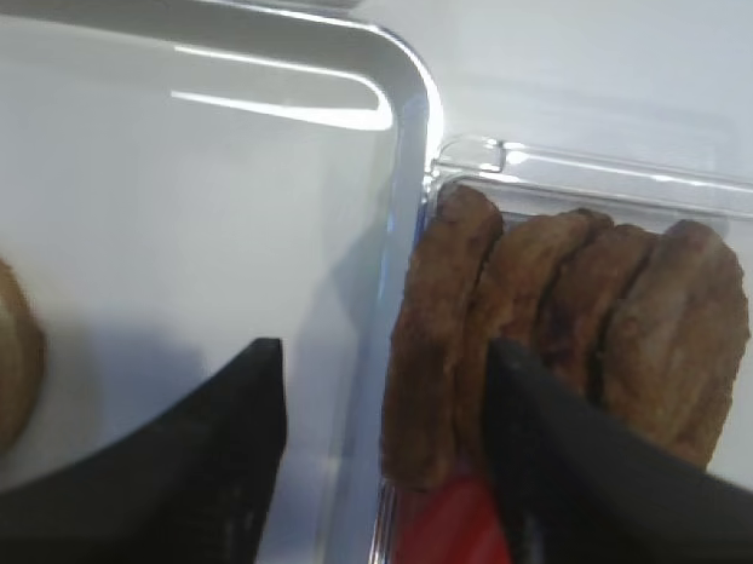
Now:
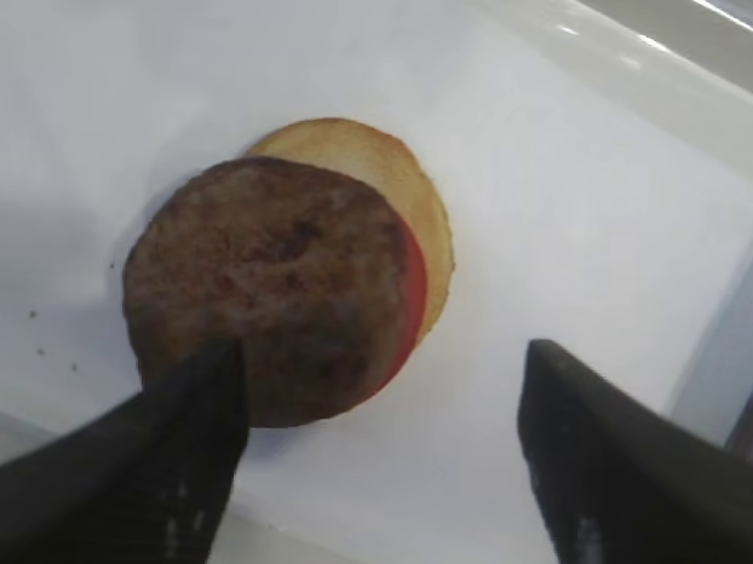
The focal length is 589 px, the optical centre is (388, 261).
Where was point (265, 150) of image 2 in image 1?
out of view
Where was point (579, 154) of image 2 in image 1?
[150, 176]
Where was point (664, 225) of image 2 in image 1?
[273, 224]
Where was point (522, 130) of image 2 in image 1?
[76, 168]
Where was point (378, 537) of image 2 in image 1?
out of view
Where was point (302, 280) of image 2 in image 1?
out of view
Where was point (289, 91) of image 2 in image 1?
out of view
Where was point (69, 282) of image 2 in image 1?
out of view
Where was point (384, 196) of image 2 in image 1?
out of view
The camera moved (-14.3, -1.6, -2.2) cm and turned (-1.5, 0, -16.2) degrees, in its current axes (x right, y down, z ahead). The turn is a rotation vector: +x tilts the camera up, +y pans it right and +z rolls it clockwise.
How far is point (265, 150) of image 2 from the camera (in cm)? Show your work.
Match in image 1: out of view, so can't triangulate
Depth ~ 19.8 cm
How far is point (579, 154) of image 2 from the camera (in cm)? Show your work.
Match in image 1: (150, 176)
Lens distortion: small
Corrected for the turn = (150, 176) rotated by (1.5, 0, 16.2) degrees = (184, 97)
Shift in x = 184 - 579 = -395 px
Pixels from centre = 184 - 388 = -204 px
Depth = (focal length * move right - pixels from centre * move ahead) / shift = (589 * (-14.3) - (-204) * (-2.2)) / (-395) = (-8422.7 - 448.8) / (-395) = -8871.5 / (-395) = 22.5 cm
